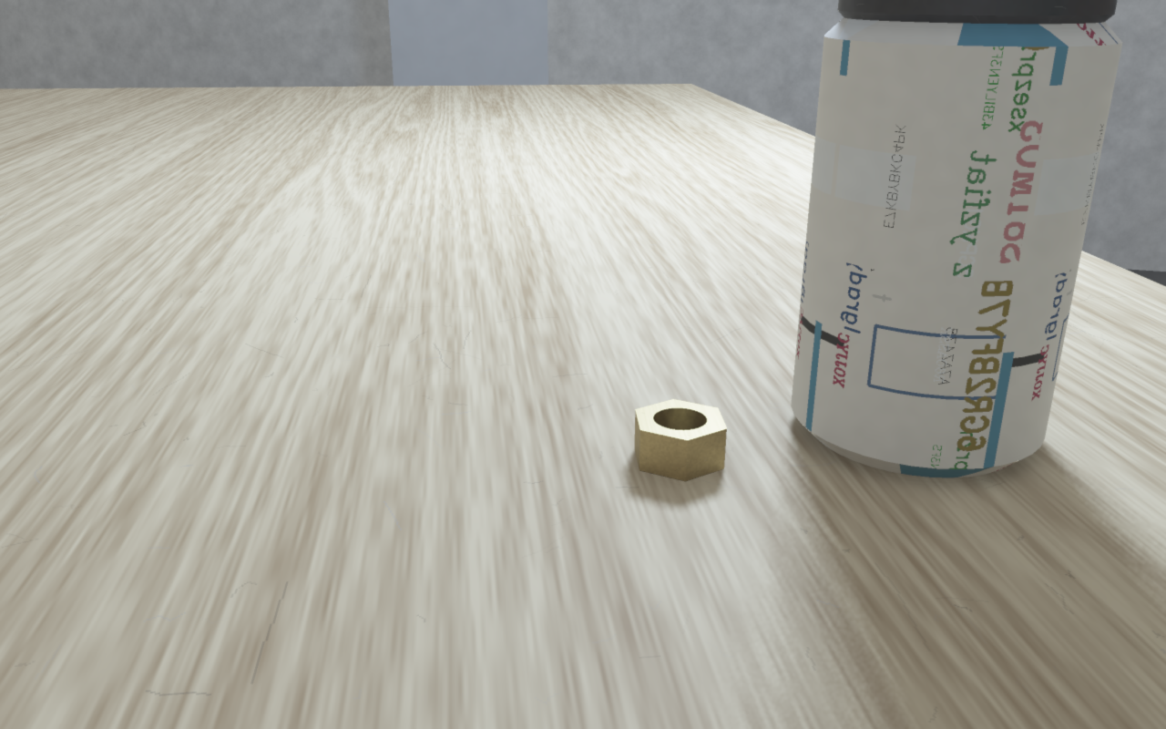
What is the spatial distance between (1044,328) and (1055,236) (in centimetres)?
2.7

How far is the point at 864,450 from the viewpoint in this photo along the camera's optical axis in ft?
0.94

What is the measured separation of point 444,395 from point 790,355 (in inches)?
5.38

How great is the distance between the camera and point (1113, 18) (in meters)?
2.70

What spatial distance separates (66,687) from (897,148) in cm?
23.3

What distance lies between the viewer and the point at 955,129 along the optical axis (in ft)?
0.81

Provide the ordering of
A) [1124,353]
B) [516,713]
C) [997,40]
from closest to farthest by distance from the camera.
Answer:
[516,713] < [997,40] < [1124,353]

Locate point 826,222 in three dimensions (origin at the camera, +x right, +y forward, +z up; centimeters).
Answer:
(7.1, 28.2, 4.1)

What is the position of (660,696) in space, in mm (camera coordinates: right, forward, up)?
(16, 200, -68)

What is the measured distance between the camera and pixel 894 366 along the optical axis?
275 millimetres

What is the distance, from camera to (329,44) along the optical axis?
10.758ft

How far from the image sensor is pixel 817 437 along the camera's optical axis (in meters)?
0.30

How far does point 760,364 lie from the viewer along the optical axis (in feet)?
1.23

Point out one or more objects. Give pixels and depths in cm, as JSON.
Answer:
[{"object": "jar", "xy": [947, 226], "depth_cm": 25.7}]

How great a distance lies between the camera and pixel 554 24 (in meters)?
3.08

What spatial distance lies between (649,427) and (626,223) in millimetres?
319

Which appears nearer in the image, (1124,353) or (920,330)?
(920,330)

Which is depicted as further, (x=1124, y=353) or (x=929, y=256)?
(x=1124, y=353)
